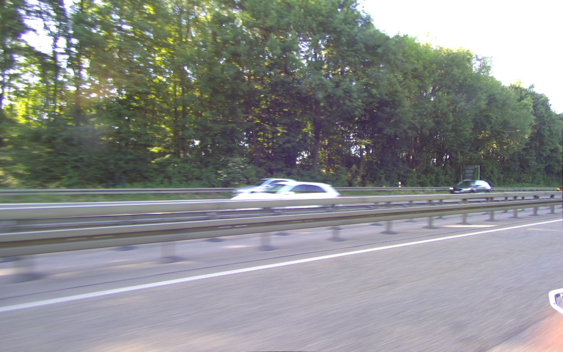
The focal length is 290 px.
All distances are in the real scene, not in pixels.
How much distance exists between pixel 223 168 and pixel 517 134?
45.3 m

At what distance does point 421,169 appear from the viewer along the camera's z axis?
4281 centimetres

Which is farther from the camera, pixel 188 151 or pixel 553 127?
pixel 553 127

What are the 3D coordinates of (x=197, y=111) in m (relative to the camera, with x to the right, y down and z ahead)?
(-7.09, -5.25, 23.70)

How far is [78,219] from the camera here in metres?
6.25

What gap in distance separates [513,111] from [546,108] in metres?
13.7

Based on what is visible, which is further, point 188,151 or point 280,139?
point 280,139

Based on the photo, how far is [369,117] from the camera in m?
31.8

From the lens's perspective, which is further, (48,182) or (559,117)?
(559,117)

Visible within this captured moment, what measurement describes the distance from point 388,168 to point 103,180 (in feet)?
98.6

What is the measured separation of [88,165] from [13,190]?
4.45 metres

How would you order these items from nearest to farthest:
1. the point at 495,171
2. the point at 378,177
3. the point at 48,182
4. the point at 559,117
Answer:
the point at 48,182, the point at 378,177, the point at 495,171, the point at 559,117

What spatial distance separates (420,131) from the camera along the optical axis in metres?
37.5

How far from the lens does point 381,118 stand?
2826cm

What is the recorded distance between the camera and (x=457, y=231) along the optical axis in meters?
8.04

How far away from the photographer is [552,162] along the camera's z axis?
54771mm

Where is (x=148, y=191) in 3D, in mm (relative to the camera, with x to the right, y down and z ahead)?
(-8713, 803, 18560)

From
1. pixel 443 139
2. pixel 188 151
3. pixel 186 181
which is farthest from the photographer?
pixel 443 139

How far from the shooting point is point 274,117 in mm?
26640

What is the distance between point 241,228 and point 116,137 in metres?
17.7

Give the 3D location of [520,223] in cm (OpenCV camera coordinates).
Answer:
(806, 147, 981)

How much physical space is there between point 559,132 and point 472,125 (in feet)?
129

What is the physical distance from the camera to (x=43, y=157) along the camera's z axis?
18.0 meters
